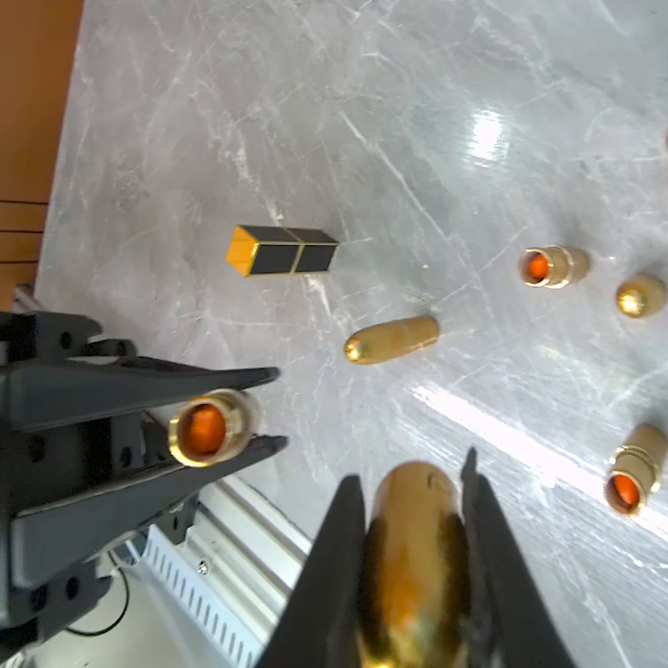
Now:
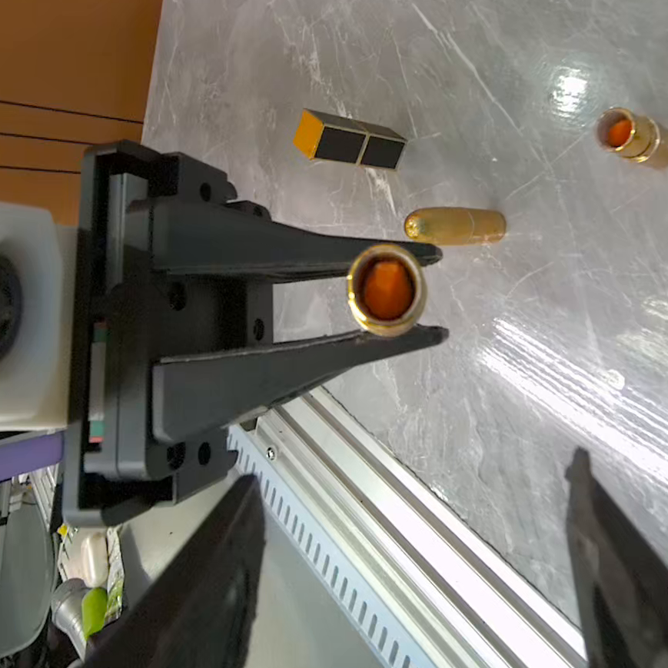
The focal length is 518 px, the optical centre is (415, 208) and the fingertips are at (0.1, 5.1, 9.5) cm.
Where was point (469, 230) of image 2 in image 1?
[404, 341]
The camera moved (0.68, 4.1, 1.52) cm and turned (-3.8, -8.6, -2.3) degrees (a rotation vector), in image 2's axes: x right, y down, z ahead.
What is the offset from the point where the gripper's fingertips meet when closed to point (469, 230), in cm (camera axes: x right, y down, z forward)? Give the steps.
In image 1: (404, 341)
Lens distortion: small, but non-square pixels can throw off triangulation
Depth by eye ≈ 27.7 cm
Right of the camera = (x - centre x) * depth / focal length = (469 - 415) * 27.7 / 518 = 2.9 cm
Down from the camera = (y - centre y) * depth / focal length = (230 - 208) * 27.7 / 518 = 1.2 cm
From the fingertips = (right, down, depth) - fingertips = (2.9, 1.2, 27.7) - (0.1, 5.1, 9.5) = (2.8, -3.9, 18.2) cm
Would closing now pinch that exact spot? no
